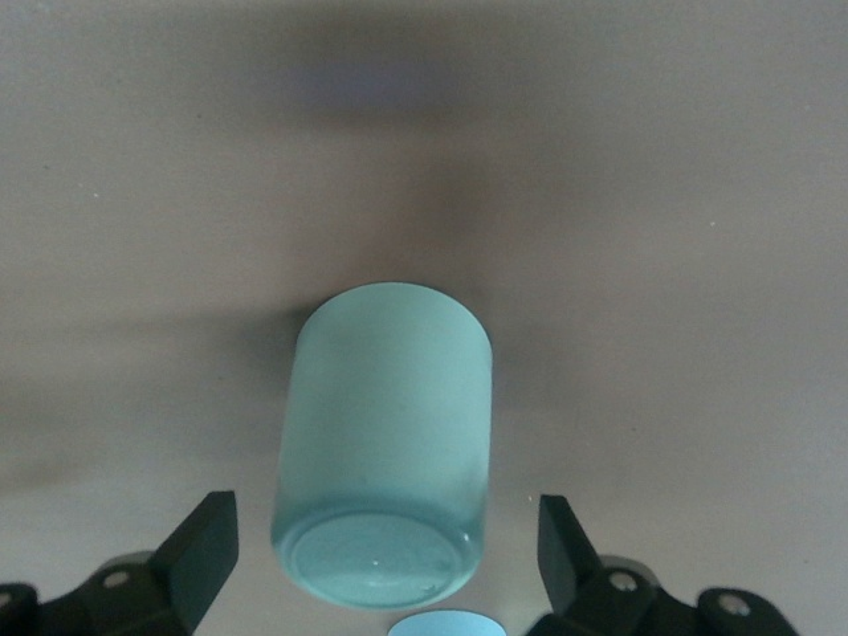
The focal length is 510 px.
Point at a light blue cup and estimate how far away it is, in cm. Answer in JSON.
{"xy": [380, 510], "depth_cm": 12.1}
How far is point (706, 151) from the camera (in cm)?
15.4
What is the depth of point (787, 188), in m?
0.160
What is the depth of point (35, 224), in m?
0.165
